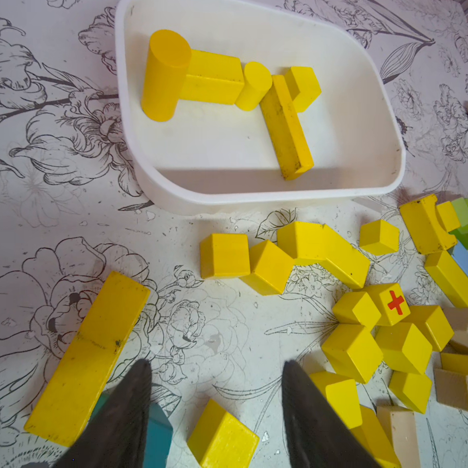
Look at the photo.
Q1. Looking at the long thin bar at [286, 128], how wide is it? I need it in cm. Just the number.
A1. 3.0

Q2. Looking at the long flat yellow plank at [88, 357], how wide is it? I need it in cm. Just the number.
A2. 3.0

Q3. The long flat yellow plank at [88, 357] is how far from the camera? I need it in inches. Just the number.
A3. 6.5

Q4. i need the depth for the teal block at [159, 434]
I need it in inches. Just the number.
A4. 5.8

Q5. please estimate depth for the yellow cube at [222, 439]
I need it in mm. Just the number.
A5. 165

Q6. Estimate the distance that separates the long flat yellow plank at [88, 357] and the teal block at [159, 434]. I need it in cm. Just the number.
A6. 5.9

